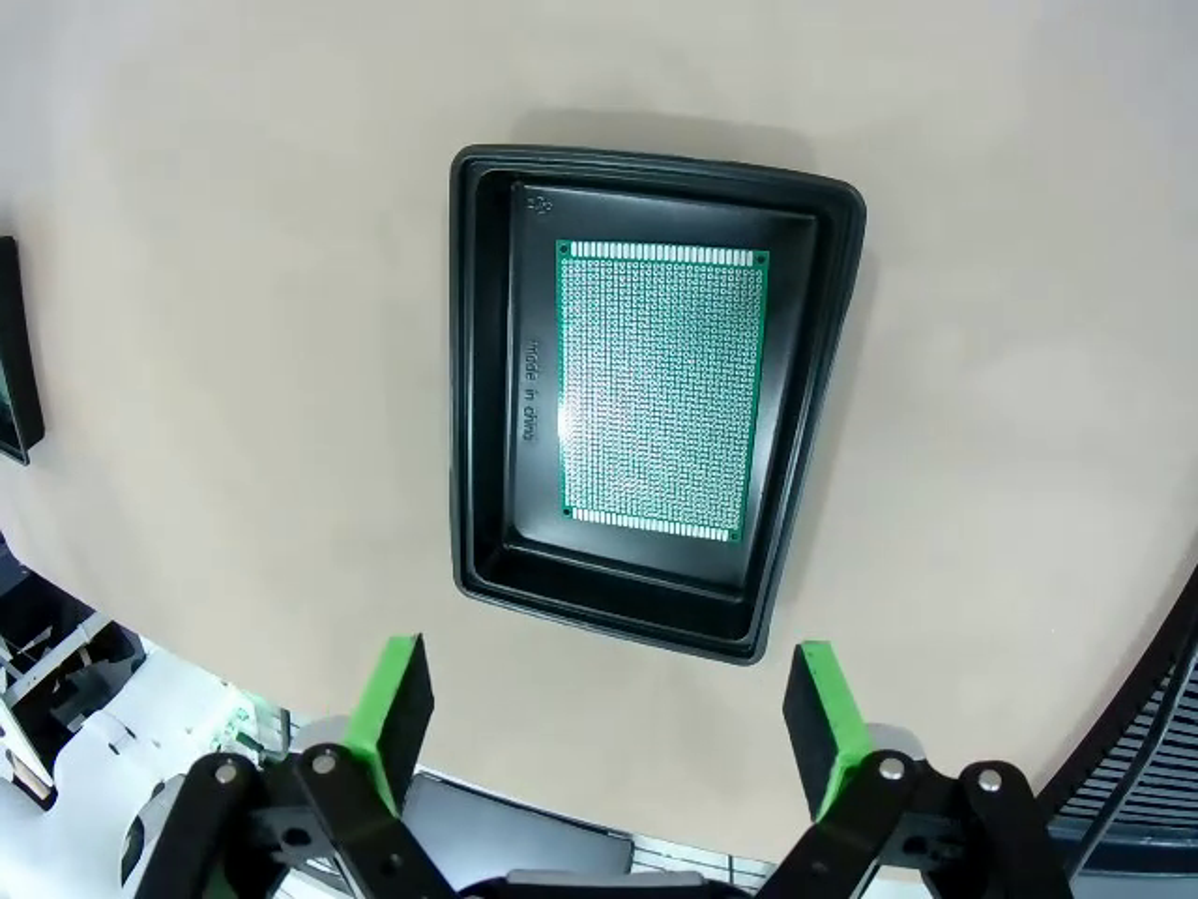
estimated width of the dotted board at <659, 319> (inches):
3.1
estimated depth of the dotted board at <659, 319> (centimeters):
24.7
